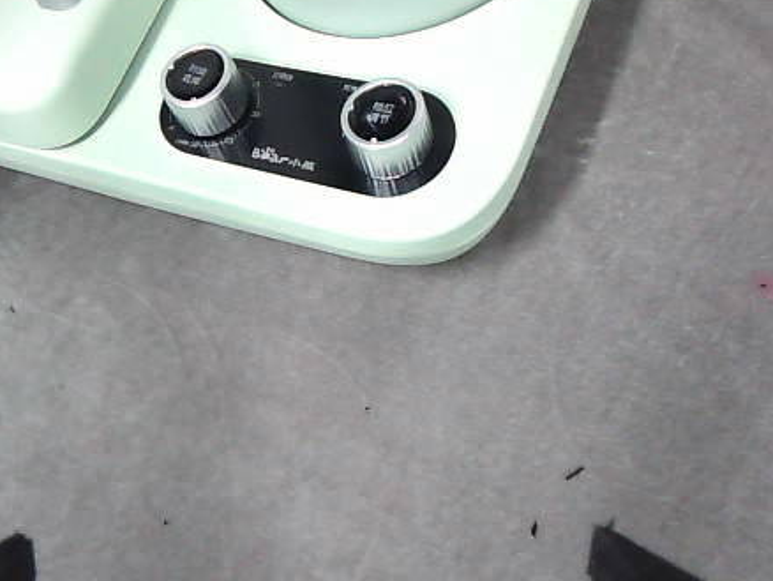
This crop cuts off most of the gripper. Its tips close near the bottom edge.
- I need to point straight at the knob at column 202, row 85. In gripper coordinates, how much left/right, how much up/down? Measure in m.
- Move the gripper 0.045 meters left and 0.061 meters up.
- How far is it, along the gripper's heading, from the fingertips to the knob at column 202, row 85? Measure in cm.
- Approx. 24.6 centimeters.
